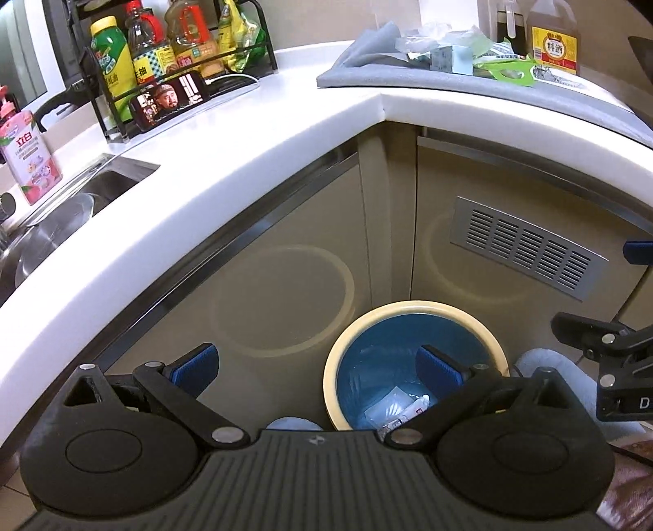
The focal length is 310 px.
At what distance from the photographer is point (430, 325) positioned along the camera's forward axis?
0.511 metres

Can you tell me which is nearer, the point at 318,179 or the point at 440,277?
the point at 318,179

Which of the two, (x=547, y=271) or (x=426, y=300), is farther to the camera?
(x=426, y=300)

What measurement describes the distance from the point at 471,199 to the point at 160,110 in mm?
553

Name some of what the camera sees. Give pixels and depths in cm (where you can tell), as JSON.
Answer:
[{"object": "white L-shaped counter", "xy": [244, 135], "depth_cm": 27.8}, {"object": "round bin", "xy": [416, 312], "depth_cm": 50.2}, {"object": "metal vent", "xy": [526, 249], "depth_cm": 33.8}, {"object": "yellow-labelled bottle", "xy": [552, 36]}, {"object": "grey mat", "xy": [571, 94]}, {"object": "phone", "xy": [174, 100], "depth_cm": 46.9}]

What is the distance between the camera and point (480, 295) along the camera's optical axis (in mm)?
449

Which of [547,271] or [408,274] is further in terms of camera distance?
[408,274]

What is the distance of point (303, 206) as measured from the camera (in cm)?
31.0

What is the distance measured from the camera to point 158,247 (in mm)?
191

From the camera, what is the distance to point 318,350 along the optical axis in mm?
459

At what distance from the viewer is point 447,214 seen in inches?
15.72

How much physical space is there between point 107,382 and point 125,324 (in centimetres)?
15.4

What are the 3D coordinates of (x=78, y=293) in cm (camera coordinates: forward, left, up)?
(15.1, 15.8, -1.3)

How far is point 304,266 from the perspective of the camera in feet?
1.158

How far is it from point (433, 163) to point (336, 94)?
153mm

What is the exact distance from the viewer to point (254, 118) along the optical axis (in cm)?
32.0

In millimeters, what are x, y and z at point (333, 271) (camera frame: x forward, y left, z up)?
(408, -16, 2)

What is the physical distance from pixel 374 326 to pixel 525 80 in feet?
1.481
